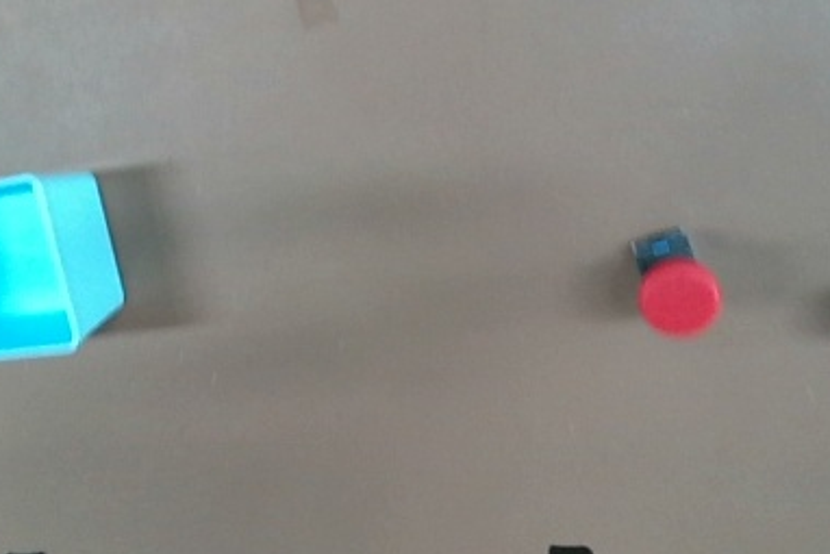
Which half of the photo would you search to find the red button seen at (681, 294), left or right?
right
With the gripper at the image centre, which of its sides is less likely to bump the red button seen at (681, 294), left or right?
left
